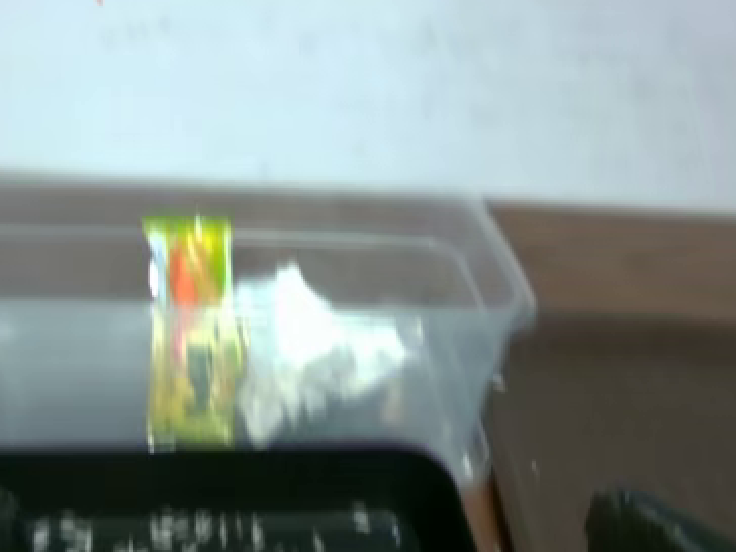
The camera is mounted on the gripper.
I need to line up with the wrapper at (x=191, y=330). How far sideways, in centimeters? 5 cm left.
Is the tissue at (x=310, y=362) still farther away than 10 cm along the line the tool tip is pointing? Yep
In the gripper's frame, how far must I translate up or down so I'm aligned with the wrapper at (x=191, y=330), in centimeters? 6 cm down.
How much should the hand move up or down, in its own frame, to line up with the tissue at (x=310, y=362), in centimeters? 8 cm down.
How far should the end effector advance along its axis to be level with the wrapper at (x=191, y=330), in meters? Roughly 0.17 m.
